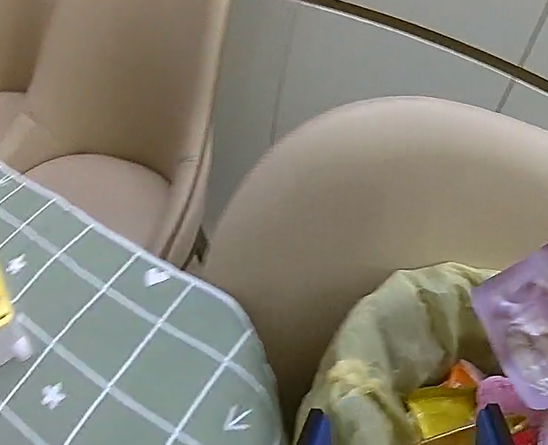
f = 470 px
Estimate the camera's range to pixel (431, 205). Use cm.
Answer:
27
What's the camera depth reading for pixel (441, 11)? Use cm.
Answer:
70
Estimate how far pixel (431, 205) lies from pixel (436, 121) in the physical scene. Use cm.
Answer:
5
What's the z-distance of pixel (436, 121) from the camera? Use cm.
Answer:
26
